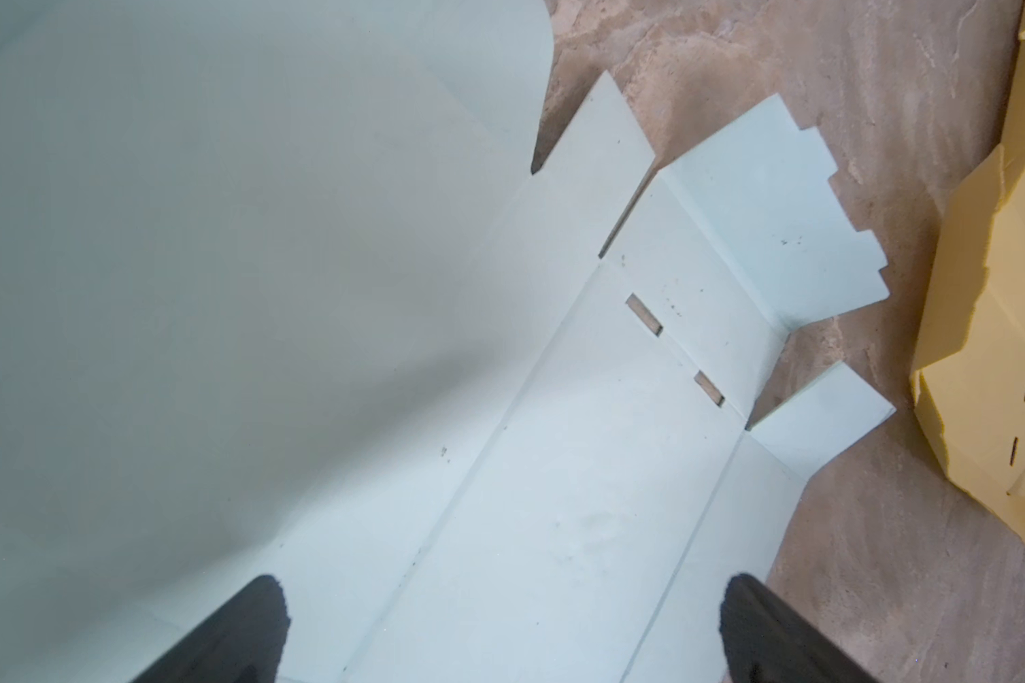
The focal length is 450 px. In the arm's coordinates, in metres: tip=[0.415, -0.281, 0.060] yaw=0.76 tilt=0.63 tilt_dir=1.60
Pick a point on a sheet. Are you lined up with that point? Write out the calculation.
Sheet: pixel (577, 468)
Spot straight below the gripper: (425, 515)
Gap right in the picture ≈ 0.056 m
Gap up in the picture ≈ 0.006 m
Picture right, in the arm's axes = (cos(yaw), sin(yaw)) = (cos(0.76), sin(0.76)) = (0.725, 0.689)
Picture up, in the arm's axes = (-sin(yaw), cos(yaw)) = (-0.689, 0.725)
Move = gap right * picture right + gap up * picture up = 0.056 * (0.725, 0.689) + 0.006 * (-0.689, 0.725) = (0.036, 0.043) m
New position = tip + move = (0.415, -0.281) + (0.036, 0.043) = (0.451, -0.238) m
Length of the move = sqrt(0.036^2 + 0.043^2) = 0.056 m
Lined up (within 0.02 m)? 0.056 >= 0.02, so no
